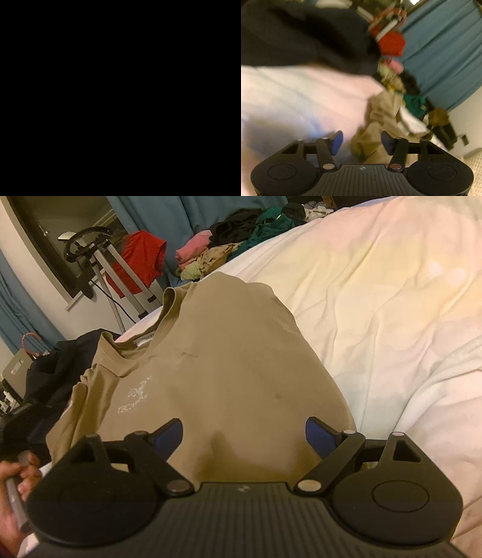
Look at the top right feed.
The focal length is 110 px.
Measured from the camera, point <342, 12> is 0.172 m away.
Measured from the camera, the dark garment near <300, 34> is 0.169 m away.
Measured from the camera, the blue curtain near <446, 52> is 1.061 m away.
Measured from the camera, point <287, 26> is 0.144 m away.
